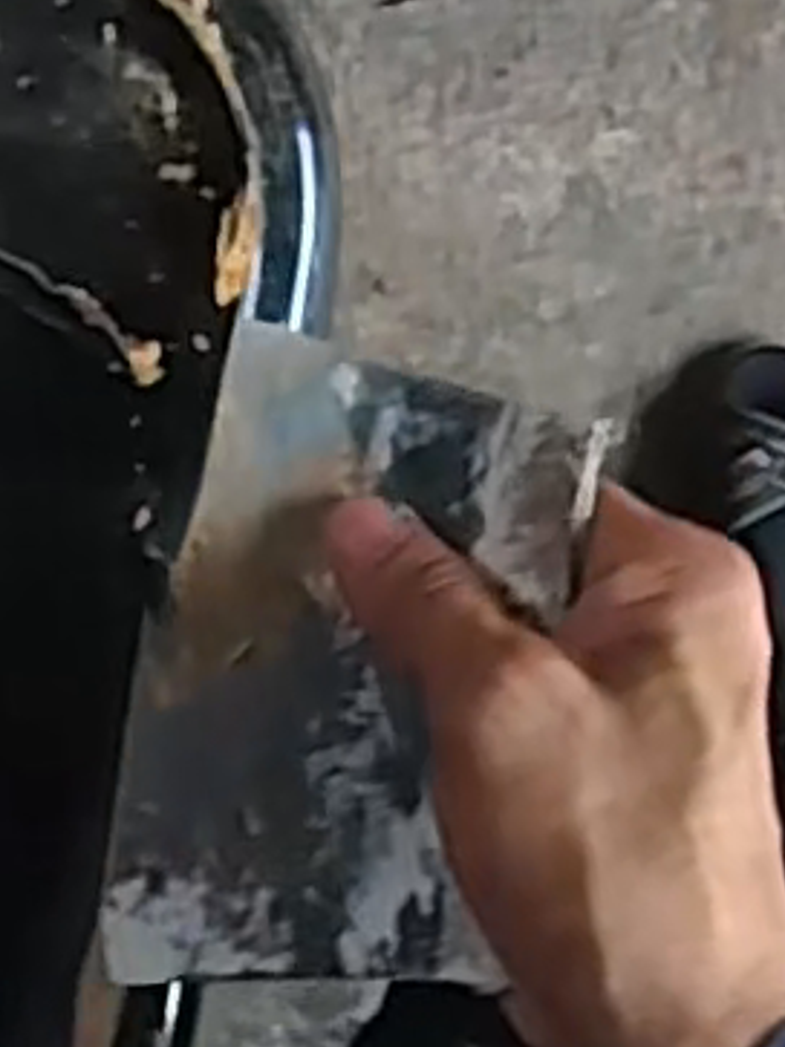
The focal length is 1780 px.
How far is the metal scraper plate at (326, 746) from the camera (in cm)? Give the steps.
Opposite edges: (414, 370), (284, 977)
Actual span ≈ 13.3 cm
Apparent span = √((414 - 284)² + (977 - 370)²) = 621 px
Depth = focal length · actual span / apparent span = 1780 · 13.3 / 621 = 38.1 cm
